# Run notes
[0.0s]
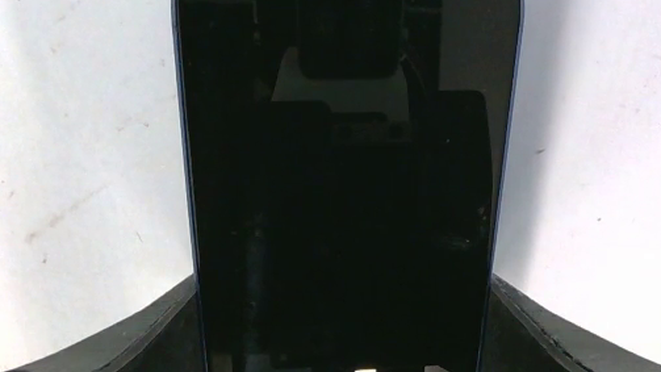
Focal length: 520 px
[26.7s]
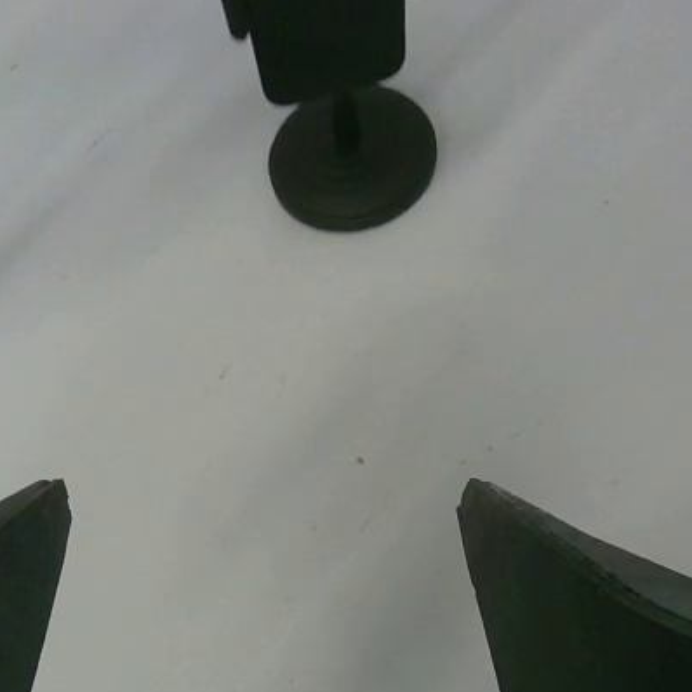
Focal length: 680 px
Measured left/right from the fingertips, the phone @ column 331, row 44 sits 31 millimeters to the right.
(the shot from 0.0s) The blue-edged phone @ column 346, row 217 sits 39 millimeters from the gripper's fingertips.
